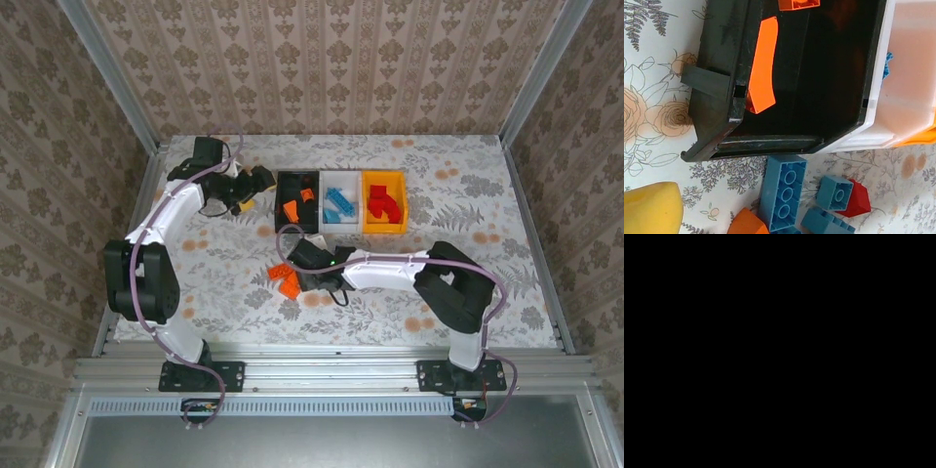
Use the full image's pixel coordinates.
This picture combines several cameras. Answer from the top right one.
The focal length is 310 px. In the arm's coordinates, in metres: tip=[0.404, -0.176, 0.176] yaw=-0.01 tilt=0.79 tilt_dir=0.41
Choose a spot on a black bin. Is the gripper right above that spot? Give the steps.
Black bin: at (720, 50)
Where the gripper would land: (653, 108)
Gap right in the picture: about 0.030 m
Gap up in the picture: about 0.039 m
Picture right, in the arm's axes = (cos(yaw), sin(yaw)) = (cos(-0.01), sin(-0.01)) = (1.000, -0.010)
Picture up, in the arm's axes = (-sin(yaw), cos(yaw)) = (0.010, 1.000)
Move = gap right * picture right + gap up * picture up = 0.030 * (1.000, -0.010) + 0.039 * (0.010, 1.000) = (0.030, 0.039) m
New position = tip + move = (0.404, -0.176) + (0.030, 0.039) = (0.434, -0.137) m
Distance to move = sqrt(0.030^2 + 0.039^2) = 0.049 m
Lined up (within 0.02 m)? 0.049 >= 0.02, so no
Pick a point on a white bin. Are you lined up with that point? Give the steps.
White bin: at (919, 27)
Where the gripper would land: (653, 108)
Gap right in the picture: about 0.262 m
Gap up in the picture: about 0.054 m
Picture right, in the arm's axes = (cos(yaw), sin(yaw)) = (cos(-0.01), sin(-0.01)) = (1.000, -0.010)
Picture up, in the arm's axes = (-sin(yaw), cos(yaw)) = (0.010, 1.000)
Move = gap right * picture right + gap up * picture up = 0.262 * (1.000, -0.010) + 0.054 * (0.010, 1.000) = (0.263, 0.051) m
New position = tip + move = (0.404, -0.176) + (0.263, 0.051) = (0.667, -0.125) m
Distance to move = sqrt(0.263^2 + 0.051^2) = 0.268 m
Lined up (within 0.02 m)? 0.268 >= 0.02, so no
